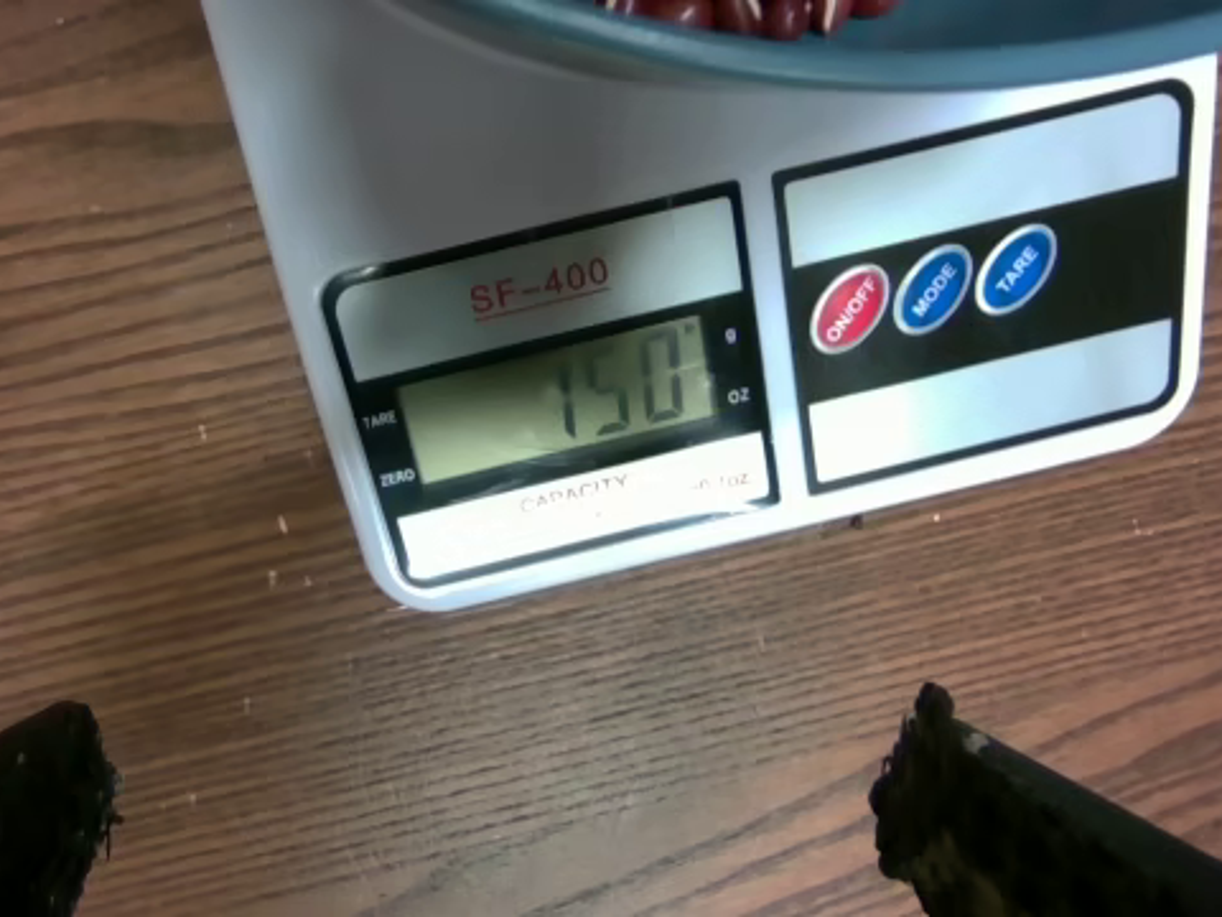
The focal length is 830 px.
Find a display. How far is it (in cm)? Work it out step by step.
Position in the image: (604, 390)
Endpoints: (410, 437), (703, 367)
Span in pixels = sqrt((703 - 410)^2 + (437 - 367)^2) = 301 px
Actual span: about 5.1 cm
Depth = focal length * actual span / span in pixels = 830 * 5.1 / 301 = 14.1 cm
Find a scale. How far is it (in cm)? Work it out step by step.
Position in the image: (706, 317)
Endpoints: (286, 299), (1198, 354)
Span in pixels = sqrt((1198 - 286)^2 + (354 - 299)^2) = 914 px
Actual span: about 15.7 cm
Depth = focal length * actual span / span in pixels = 830 * 15.7 / 914 = 14.3 cm
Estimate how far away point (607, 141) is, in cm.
12.7
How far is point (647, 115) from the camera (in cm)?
12.7
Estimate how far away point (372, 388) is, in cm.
13.6
